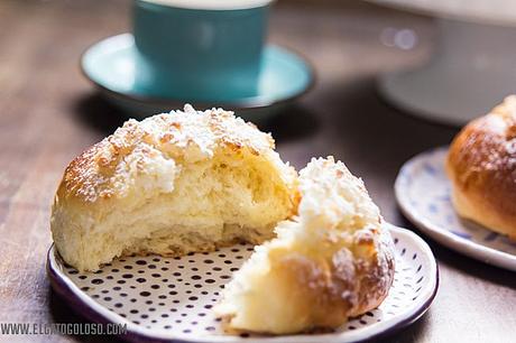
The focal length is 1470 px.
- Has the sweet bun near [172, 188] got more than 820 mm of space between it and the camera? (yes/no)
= no
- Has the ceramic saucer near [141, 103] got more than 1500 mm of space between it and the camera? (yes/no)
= no
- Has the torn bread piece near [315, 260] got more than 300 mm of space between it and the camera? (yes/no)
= yes
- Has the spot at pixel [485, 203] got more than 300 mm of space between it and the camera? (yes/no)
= yes
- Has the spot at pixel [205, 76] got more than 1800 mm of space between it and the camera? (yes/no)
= no
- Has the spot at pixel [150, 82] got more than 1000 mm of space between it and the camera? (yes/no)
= no
